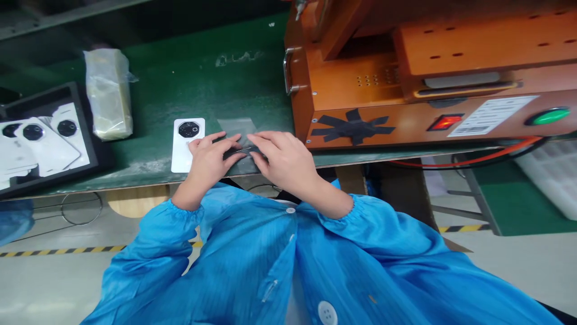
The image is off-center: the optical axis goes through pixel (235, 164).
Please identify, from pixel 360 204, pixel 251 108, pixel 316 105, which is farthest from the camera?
pixel 251 108

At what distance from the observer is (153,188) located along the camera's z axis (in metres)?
0.657

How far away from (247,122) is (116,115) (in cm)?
28.1

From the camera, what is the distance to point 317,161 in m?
0.299

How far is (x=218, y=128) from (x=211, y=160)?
0.417 ft

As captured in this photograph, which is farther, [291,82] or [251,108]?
[251,108]

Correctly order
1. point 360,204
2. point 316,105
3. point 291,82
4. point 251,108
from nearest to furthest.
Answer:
point 316,105
point 360,204
point 291,82
point 251,108

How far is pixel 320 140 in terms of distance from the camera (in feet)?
0.790

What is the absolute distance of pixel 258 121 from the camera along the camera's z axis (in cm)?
31.7

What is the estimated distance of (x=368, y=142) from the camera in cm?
24.0

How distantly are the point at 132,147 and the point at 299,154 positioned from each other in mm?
372

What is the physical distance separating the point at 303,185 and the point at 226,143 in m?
0.156

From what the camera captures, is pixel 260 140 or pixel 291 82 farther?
pixel 291 82

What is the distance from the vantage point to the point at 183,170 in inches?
12.81

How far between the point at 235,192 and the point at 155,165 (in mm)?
249

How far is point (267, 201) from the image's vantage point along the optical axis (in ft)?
1.283

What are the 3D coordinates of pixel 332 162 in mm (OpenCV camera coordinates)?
(198, -6, 296)

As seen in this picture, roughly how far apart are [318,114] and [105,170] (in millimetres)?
473

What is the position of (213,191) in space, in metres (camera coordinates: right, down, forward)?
(-0.072, 0.121, 0.478)

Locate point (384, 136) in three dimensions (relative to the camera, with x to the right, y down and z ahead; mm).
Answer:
(238, -60, 231)

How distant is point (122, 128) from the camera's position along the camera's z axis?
309 mm

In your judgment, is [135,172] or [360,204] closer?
[360,204]

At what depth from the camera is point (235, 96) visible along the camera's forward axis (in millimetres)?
333
